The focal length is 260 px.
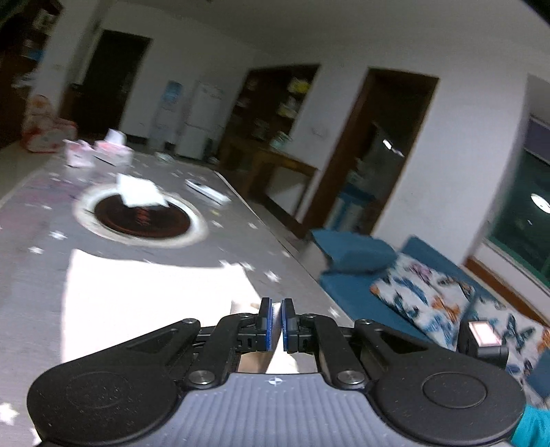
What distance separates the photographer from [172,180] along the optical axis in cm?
77.7

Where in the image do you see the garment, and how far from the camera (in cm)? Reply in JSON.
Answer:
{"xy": [138, 292], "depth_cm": 29.2}

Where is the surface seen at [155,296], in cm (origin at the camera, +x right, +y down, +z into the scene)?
(-15.8, 7.1, 30.4)

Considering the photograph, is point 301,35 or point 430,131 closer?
point 430,131

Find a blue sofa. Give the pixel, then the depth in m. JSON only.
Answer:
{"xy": [351, 292], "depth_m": 1.263}

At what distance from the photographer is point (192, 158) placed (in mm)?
4333

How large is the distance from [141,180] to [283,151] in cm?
247.0

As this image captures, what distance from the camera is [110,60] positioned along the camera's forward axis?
286.5 cm

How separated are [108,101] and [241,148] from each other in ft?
10.335

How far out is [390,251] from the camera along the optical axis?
160.4cm

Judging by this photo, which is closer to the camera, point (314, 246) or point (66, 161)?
point (66, 161)

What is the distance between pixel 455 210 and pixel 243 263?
1681 mm

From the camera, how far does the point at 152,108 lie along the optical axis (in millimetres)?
3805

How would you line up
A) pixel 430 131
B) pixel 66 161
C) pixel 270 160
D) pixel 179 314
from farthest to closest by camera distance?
pixel 270 160
pixel 430 131
pixel 66 161
pixel 179 314

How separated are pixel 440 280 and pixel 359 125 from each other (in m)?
1.764

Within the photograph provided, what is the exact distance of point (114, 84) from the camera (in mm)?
3171

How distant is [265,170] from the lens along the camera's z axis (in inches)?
132.13

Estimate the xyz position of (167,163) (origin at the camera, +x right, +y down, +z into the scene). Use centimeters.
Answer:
(-44.3, -31.9, 94.0)

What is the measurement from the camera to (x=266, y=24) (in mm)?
2978
